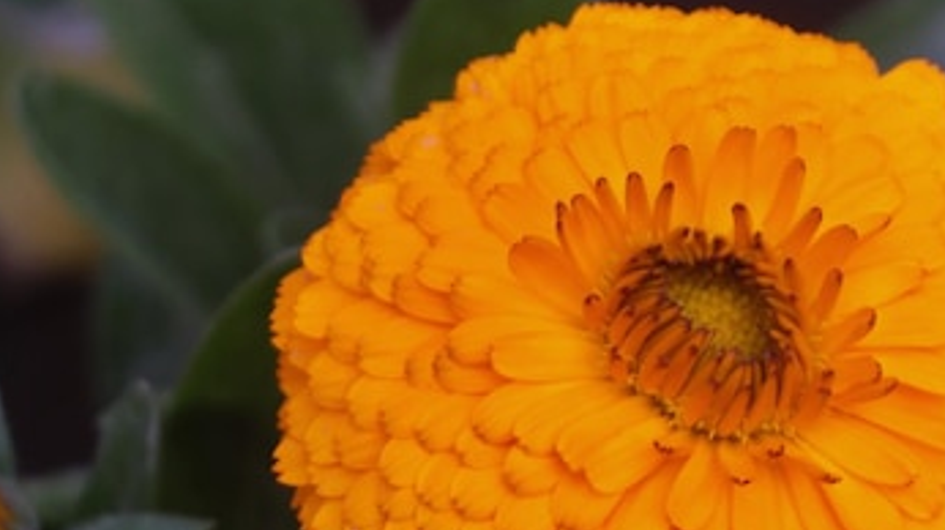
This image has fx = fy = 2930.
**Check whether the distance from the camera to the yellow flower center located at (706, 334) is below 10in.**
yes

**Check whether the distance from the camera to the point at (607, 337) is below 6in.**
no

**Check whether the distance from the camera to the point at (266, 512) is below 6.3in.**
no

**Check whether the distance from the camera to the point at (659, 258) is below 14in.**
yes

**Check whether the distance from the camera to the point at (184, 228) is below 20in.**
yes

